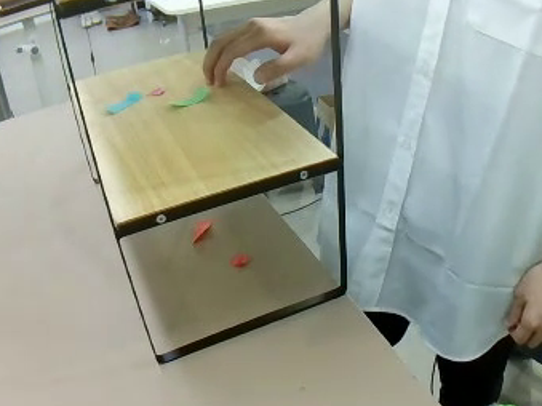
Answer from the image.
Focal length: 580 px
depth order the surface at column 394, row 262 vs the surface at column 371, row 344 - farther - the surface at column 394, row 262
depth order the surface at column 35, row 143 vs the surface at column 448, row 77 - farther - the surface at column 35, row 143
the surface at column 464, row 167 z distance from camera - 56.8 cm
the surface at column 27, row 330 z distance from camera - 58.9 cm
camera range to the surface at column 509, row 277 - 58.1 cm
